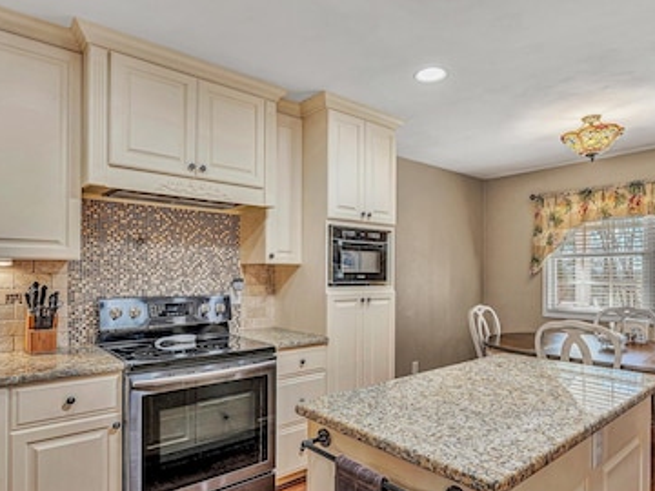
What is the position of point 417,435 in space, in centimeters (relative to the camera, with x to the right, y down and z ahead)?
(22, 47, 113)

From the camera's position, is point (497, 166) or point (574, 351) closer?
point (574, 351)

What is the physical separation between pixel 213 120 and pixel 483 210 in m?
3.48

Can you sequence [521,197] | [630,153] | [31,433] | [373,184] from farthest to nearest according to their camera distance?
[521,197] → [630,153] → [373,184] → [31,433]

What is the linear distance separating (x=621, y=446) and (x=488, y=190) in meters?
3.99

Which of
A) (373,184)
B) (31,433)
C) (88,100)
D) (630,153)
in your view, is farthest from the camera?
(630,153)

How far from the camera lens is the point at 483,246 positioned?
5.13 metres

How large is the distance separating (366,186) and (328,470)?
2096mm

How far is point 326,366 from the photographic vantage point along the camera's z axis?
281 centimetres

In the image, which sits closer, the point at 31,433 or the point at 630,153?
the point at 31,433

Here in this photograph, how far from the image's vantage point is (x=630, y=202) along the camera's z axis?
3.99 meters

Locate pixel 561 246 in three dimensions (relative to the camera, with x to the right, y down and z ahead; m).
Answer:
(2.30, 0.02, 4.52)

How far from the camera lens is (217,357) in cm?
228

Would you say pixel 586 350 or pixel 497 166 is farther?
pixel 497 166

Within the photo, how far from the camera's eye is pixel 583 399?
4.61 ft

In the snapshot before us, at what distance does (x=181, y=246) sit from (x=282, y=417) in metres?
1.17

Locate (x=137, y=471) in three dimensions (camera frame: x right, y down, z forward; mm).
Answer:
(-836, 1007, 2043)

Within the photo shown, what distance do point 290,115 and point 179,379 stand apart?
176 centimetres

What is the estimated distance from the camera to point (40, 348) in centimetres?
222

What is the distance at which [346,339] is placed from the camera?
2939 mm

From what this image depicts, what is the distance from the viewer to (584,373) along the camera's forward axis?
1.76m

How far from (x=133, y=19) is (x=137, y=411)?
170 centimetres

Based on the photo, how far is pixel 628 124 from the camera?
133 inches
